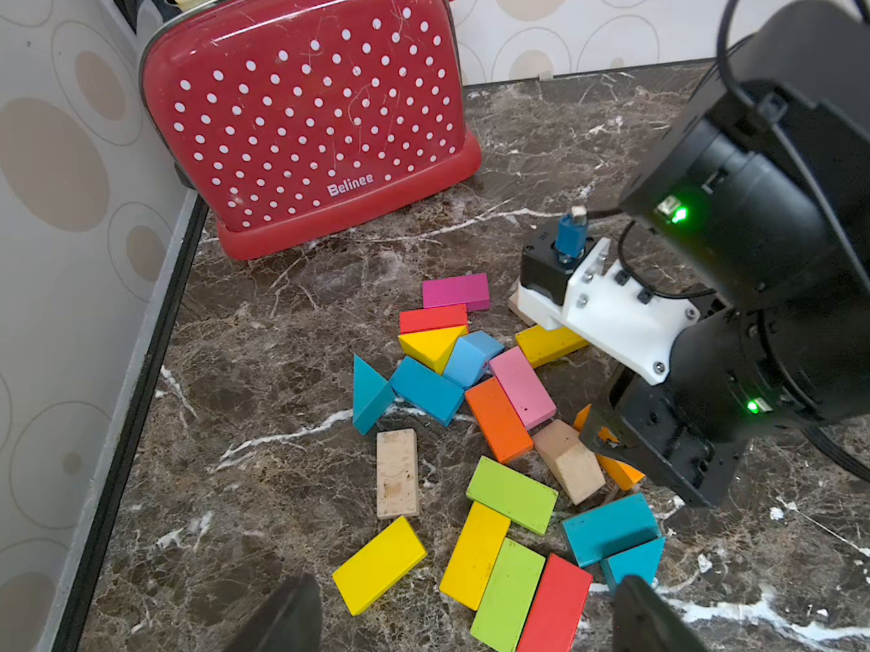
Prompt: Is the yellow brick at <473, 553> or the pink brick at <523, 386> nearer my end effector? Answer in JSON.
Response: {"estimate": "yellow brick"}

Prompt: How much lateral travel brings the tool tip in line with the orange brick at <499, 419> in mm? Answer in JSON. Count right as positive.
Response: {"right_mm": 30}

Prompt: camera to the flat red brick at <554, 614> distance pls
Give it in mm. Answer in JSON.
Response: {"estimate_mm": 276}

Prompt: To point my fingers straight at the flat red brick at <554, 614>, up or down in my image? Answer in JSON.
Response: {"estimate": "down"}

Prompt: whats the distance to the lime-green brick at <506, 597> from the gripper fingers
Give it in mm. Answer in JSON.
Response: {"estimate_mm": 214}

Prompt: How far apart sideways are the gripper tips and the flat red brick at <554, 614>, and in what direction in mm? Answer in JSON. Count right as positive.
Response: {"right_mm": 60}

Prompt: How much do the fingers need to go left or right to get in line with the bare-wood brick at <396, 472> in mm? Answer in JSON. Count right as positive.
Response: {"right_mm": -48}

